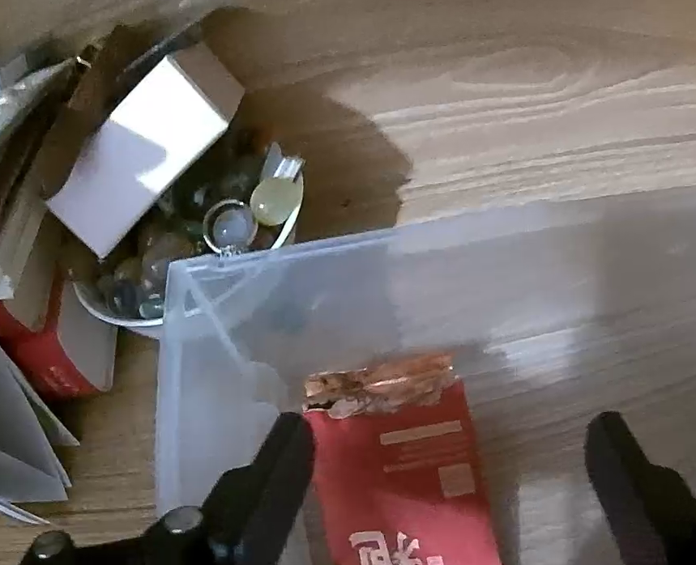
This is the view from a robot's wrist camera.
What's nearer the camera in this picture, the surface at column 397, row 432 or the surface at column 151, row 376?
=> surface at column 397, row 432
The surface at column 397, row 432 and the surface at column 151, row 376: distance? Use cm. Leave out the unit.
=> 12.7
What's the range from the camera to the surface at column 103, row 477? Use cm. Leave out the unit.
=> 19.0
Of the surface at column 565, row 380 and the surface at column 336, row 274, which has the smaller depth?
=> surface at column 336, row 274
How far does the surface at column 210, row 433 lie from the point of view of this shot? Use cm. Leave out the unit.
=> 13.2
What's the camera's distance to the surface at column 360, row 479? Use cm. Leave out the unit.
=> 15.0
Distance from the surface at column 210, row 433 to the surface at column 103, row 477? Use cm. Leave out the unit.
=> 10.2
